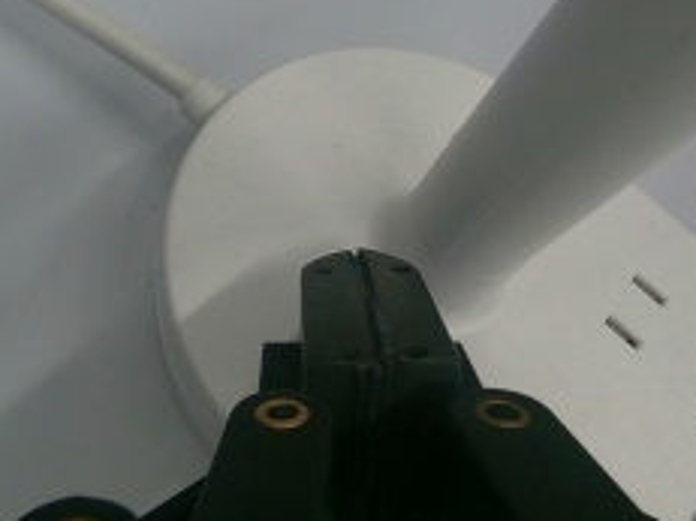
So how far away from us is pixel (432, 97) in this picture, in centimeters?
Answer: I'd estimate 14.1 centimeters.
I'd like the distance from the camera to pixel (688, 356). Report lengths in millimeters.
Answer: It's about 133 millimeters away.
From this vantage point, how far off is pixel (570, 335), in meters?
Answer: That's 0.126 meters.
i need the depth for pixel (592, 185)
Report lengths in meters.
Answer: It's 0.086 meters away.
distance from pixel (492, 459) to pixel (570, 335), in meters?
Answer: 0.067 meters or so.
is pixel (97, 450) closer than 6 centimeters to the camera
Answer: no
